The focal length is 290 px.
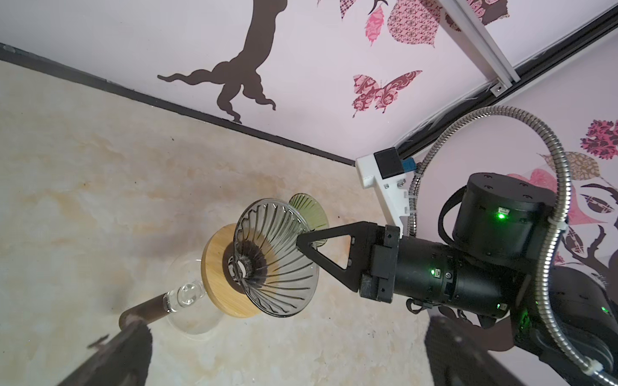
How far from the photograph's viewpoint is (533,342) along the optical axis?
0.253 meters

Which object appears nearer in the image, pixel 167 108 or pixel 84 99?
pixel 84 99

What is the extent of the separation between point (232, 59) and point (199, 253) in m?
0.331

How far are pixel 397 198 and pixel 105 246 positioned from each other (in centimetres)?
35.9

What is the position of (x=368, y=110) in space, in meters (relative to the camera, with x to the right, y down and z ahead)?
(0.156, -0.211, 0.772)

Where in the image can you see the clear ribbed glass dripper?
[273,258]

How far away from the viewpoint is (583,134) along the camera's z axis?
67.5 centimetres

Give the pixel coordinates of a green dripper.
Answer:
(310, 214)

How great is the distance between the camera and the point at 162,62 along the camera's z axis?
0.469 meters

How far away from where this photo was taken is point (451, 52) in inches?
25.94

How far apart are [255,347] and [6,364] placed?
27.4cm

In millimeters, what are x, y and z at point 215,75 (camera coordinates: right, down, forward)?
(-183, -214, 529)

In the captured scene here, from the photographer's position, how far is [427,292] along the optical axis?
0.938ft

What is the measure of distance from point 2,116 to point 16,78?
0.206 ft

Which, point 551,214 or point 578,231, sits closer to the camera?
point 551,214

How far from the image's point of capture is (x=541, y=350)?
252mm

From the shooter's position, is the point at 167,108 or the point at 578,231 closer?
the point at 167,108

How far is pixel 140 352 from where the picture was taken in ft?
0.289

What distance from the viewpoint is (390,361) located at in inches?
24.41
